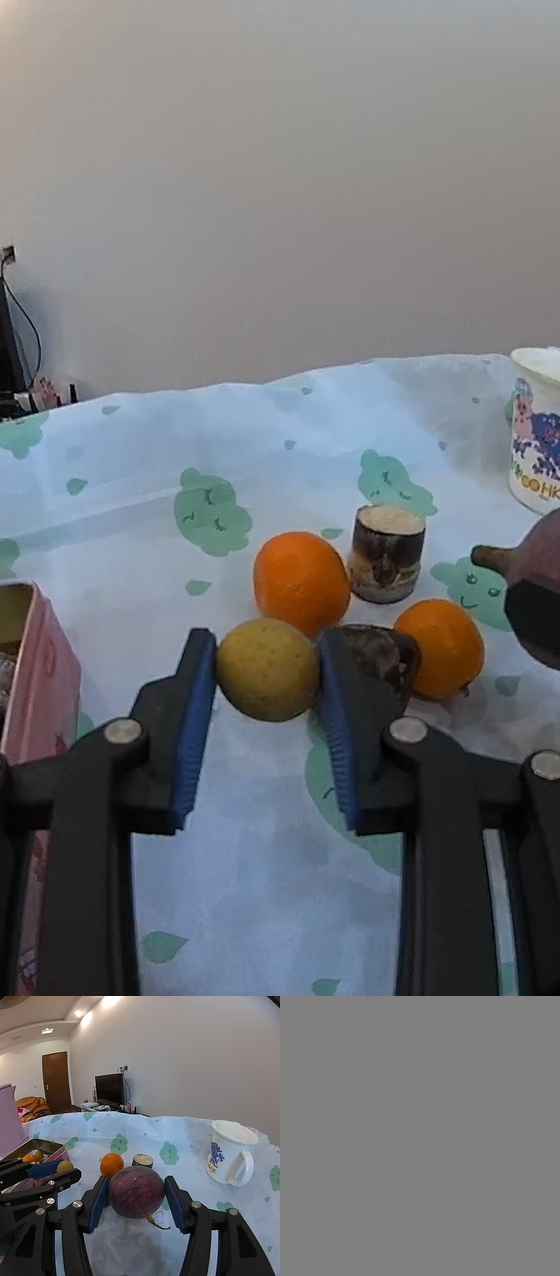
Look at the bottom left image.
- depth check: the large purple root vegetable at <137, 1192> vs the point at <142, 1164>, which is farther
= point at <142, 1164>
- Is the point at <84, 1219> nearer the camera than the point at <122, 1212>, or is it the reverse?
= point at <84, 1219>
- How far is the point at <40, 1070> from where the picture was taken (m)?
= 2.877
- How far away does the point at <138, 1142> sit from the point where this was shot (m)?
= 0.321
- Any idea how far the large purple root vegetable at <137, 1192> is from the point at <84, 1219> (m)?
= 0.045
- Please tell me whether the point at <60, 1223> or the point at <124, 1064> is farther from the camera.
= point at <124, 1064>
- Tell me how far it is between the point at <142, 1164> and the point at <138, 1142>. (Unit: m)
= 0.117
